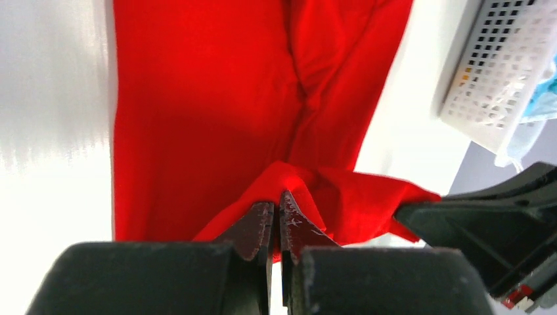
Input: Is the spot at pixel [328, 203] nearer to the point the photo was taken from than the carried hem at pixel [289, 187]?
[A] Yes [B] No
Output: B
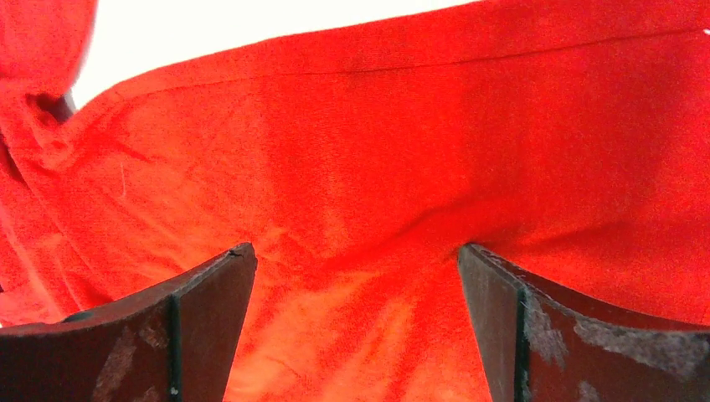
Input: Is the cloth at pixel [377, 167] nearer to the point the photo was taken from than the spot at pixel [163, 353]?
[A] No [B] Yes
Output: A
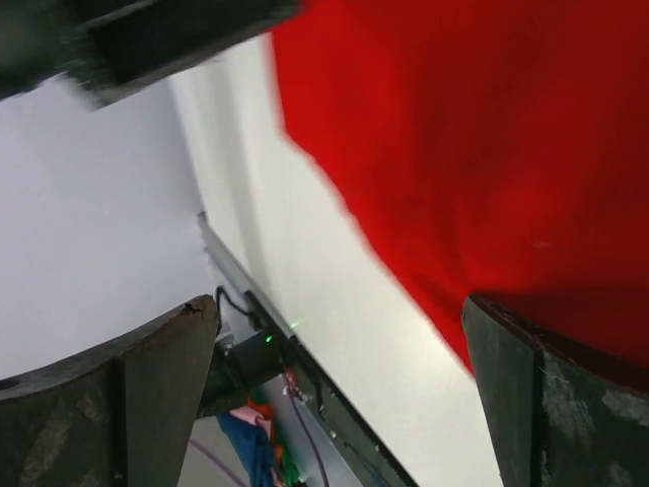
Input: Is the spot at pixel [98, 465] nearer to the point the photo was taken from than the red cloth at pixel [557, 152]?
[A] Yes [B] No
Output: A
